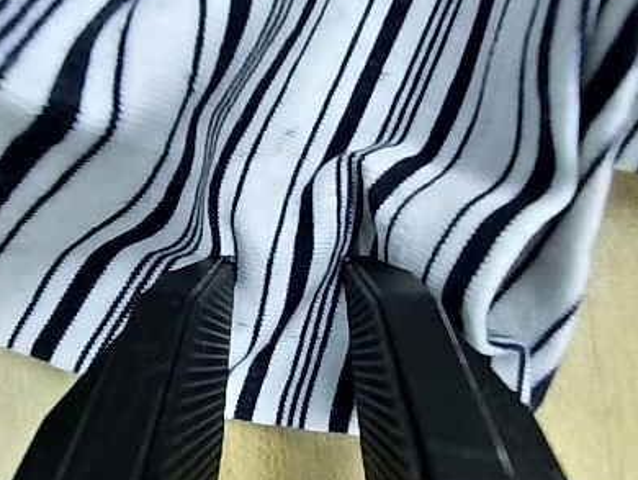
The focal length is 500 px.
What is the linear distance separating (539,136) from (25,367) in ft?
0.377

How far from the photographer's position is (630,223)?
0.116 m

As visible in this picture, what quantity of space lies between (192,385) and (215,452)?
0.019 m

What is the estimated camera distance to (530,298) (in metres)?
0.092

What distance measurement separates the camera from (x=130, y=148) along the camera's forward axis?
8.5 centimetres

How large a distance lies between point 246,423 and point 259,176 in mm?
58

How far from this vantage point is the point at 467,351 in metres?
0.066

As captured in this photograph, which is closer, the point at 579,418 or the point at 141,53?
the point at 141,53

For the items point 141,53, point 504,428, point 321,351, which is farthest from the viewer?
point 321,351

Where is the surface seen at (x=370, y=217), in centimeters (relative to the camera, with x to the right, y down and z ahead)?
(1.0, -0.4, 9.5)

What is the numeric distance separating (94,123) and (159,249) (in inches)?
1.25

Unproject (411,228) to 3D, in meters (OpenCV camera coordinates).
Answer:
(0.017, -0.002, 0.090)

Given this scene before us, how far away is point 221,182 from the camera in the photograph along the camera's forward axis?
0.101m

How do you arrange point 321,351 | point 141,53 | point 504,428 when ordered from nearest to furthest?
point 504,428 < point 141,53 < point 321,351

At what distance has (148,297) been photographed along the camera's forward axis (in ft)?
0.237

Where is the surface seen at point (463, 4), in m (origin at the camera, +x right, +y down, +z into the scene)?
(0.028, -0.045, 0.097)

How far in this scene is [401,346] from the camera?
0.216 feet

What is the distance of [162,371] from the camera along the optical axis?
62 mm

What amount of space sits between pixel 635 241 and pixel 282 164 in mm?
83

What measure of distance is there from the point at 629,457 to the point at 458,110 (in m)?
0.094

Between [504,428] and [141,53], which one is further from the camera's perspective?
[141,53]

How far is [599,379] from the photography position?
0.119 metres

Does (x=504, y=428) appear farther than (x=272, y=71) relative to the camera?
No
